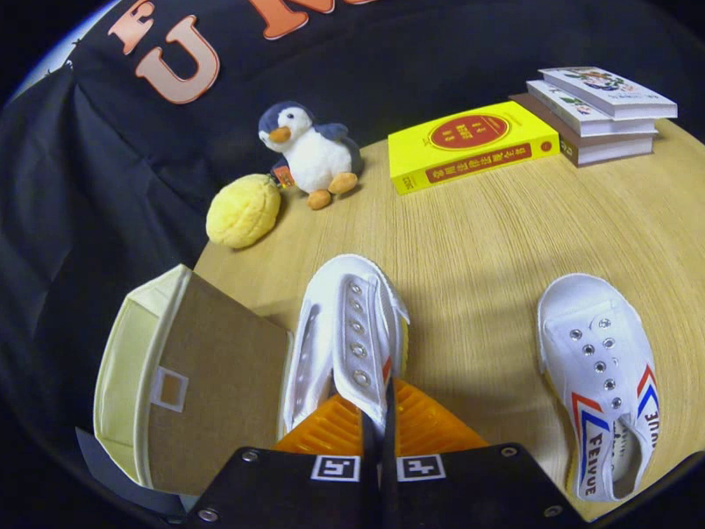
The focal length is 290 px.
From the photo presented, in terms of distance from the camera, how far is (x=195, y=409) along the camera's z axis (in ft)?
0.61

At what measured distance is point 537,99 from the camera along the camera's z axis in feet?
1.19

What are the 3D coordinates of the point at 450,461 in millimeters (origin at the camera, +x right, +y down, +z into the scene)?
(26, 65, 61)

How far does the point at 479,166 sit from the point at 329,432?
0.40 m

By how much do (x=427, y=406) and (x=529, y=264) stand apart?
8.53 inches

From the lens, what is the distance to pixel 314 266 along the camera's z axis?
0.41 meters

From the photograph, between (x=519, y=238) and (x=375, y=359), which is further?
(x=519, y=238)

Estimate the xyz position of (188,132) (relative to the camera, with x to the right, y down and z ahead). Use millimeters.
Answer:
(-553, -494, 745)

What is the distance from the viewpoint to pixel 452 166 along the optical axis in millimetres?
367

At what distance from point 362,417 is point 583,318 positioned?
0.17m

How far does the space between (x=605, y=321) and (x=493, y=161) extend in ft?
0.98

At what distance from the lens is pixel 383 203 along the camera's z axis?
0.42 m

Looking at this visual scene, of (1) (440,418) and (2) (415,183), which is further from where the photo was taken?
(2) (415,183)

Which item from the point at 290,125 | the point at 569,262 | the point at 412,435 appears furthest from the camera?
the point at 290,125

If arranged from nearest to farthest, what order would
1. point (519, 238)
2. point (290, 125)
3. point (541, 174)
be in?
point (519, 238)
point (541, 174)
point (290, 125)

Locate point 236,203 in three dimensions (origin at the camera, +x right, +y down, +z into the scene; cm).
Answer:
(-21.6, -12.6, 49.1)

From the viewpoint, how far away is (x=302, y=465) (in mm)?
63

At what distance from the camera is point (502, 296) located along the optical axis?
24.8cm

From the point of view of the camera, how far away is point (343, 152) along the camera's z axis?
46.6 centimetres

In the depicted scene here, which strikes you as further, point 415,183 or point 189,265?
point 189,265

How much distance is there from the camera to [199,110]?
0.67m

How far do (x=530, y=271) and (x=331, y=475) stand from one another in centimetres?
26.8

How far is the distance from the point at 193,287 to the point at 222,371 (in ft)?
0.30
